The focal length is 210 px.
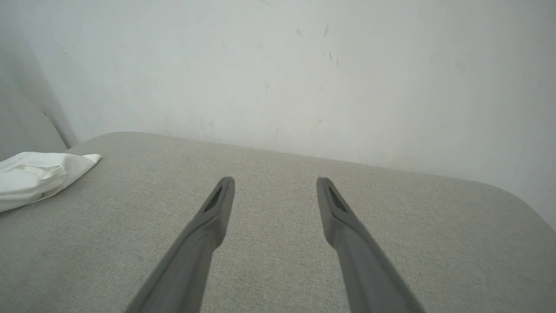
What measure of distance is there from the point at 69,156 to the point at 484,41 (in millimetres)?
852

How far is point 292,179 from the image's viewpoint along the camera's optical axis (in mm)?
407

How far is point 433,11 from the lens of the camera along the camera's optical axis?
1.331 ft

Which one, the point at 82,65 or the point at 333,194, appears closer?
the point at 333,194

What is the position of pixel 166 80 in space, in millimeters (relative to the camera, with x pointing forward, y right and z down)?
(666, -348, -240)

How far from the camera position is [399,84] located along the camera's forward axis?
49.1 cm

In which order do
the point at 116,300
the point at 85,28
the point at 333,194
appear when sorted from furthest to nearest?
the point at 85,28 → the point at 116,300 → the point at 333,194

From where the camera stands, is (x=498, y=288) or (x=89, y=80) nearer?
(x=498, y=288)

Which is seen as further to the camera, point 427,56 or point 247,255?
point 427,56

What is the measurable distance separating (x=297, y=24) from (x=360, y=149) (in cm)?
36.0

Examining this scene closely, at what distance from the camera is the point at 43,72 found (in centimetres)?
80.2

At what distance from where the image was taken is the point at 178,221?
0.312 metres

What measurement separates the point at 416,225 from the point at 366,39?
1.279 feet

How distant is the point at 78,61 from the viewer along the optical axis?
2.380 ft

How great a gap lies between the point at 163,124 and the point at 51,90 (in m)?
0.556

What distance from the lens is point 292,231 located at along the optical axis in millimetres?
300

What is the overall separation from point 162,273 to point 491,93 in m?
0.662

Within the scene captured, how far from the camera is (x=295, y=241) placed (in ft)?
0.940

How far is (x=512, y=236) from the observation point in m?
0.306

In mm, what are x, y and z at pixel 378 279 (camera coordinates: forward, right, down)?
(58, 28, 34)

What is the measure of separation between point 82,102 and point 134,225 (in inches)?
33.13

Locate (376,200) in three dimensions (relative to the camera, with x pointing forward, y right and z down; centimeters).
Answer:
(36.4, 17.1, 7.5)

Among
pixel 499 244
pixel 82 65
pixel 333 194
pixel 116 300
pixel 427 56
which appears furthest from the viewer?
pixel 82 65
